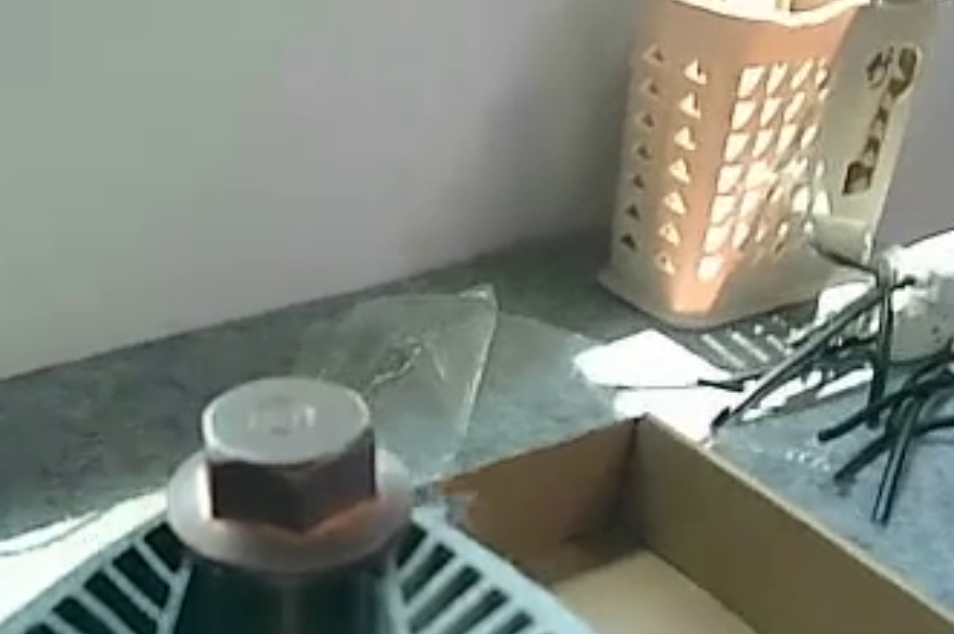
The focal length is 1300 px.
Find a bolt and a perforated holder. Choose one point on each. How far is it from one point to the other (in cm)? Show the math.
Bolt: pixel (306, 453), depth ≈ 10.1 cm
Perforated holder: pixel (727, 82), depth ≈ 57.6 cm
Offset across the image ≈ 21.0 cm
Depth offset = 57.6 − 10.1 = 47.5 cm
Straight-line distance = √(offset across the image² + depth offset²) = √(21.0² + 47.5²) = 51.9 cm
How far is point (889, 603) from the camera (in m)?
0.380
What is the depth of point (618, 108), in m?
0.704
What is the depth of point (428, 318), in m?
0.567
